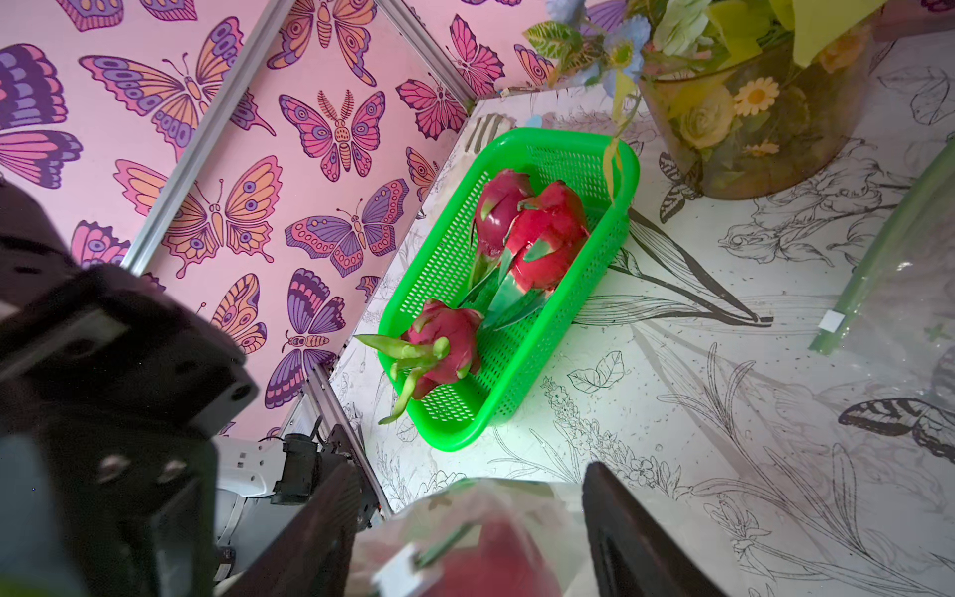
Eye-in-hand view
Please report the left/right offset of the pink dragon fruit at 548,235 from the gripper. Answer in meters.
0.085 m right.
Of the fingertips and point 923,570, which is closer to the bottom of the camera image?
Point 923,570.
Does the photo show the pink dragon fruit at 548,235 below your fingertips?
No.
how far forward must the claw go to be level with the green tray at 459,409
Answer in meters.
About 0.272 m.
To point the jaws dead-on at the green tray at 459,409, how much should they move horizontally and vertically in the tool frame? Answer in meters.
0.016 m left, 0.240 m down.
